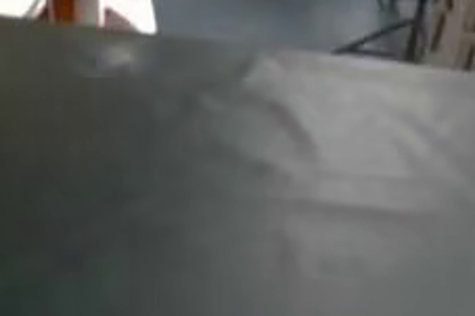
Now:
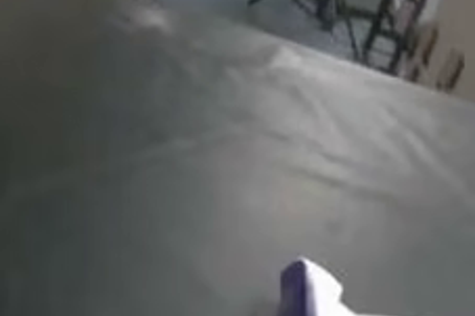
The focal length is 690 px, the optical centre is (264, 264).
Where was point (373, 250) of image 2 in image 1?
[365, 275]
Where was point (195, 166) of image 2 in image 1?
[169, 218]
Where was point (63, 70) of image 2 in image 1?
[30, 137]
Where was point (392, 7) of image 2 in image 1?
out of view
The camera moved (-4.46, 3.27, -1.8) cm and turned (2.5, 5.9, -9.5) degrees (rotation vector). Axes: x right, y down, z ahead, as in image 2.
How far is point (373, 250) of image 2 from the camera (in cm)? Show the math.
Match in image 1: (365, 275)
Lens distortion: small
With the camera's turn undone = (365, 275) rotated by (-2.5, -5.9, 9.5) degrees = (288, 315)
Shift in x = 288 − 373 = -85 px
Pixels from centre = 288 − 264 = 24 px
Depth = (focal length × move right − pixels from centre × move ahead) / shift = (690 × (-4.46) − 24 × (-1.8)) / (-85) = (-3077.4 − (-43.2)) / (-85) = -3034.2 / (-85) = 35.7 cm
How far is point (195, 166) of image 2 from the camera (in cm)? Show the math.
Match in image 1: (169, 218)
Lens distortion: small
With the camera's turn undone = (169, 218) rotated by (-2.5, -5.9, 9.5) degrees = (103, 226)
Shift in x = 103 − 195 = -92 px
Pixels from centre = 103 − 264 = -161 px
Depth = (focal length × move right − pixels from centre × move ahead) / shift = (690 × (-4.46) − (-161) × (-1.8)) / (-92) = (-3077.4 − 289.8) / (-92) = -3367.2 / (-92) = 36.6 cm
